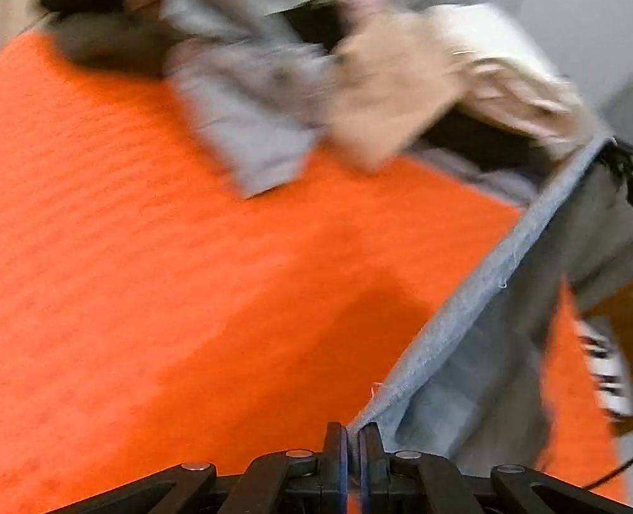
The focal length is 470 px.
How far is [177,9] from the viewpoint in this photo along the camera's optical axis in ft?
1.14

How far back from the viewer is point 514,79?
522mm

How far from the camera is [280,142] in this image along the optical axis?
1.412ft

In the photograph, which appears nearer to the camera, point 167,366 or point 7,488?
point 7,488

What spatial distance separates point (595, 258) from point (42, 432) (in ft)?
4.86

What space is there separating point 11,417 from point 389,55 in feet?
1.60

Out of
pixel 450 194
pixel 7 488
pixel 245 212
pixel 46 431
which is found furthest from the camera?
pixel 450 194

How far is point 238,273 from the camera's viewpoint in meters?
0.37

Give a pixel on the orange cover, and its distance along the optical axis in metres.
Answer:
(106,273), 0.315 metres

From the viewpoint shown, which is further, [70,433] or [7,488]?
[70,433]

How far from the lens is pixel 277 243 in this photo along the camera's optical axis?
16.14 inches

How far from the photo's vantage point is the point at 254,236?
402 mm

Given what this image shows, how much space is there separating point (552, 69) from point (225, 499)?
26.72 inches

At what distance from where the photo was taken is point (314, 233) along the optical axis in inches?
17.32

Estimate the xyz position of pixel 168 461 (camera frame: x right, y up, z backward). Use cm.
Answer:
(-9.1, -12.0, -25.4)

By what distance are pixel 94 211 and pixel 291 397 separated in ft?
0.69

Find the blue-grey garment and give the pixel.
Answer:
(484, 285)

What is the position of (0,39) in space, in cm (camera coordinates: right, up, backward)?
(-94.7, 68.4, -106.2)

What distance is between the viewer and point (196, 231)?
0.38m
